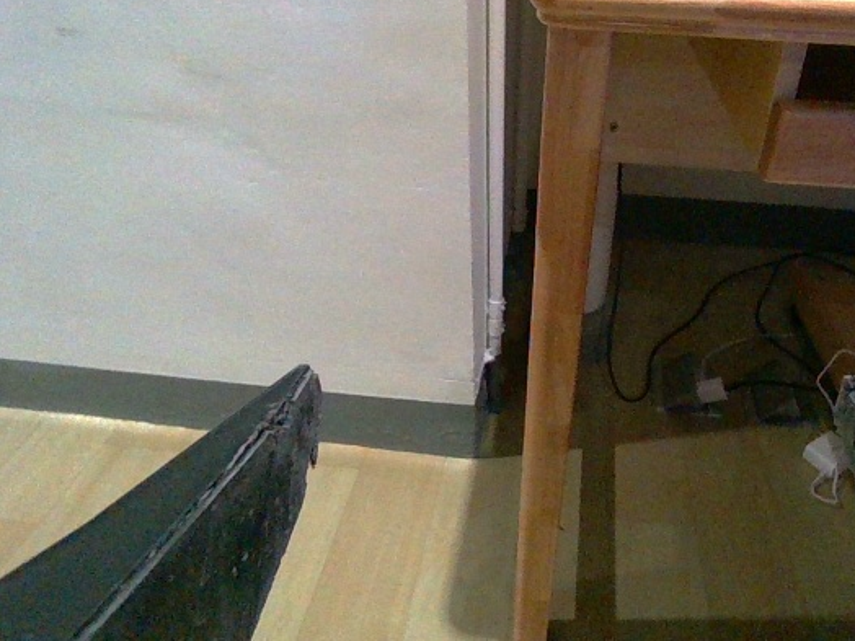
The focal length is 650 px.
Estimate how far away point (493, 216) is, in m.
0.85
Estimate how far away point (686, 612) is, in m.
0.82
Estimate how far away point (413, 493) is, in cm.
96.2
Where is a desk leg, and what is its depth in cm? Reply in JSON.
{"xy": [576, 54], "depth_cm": 37.6}
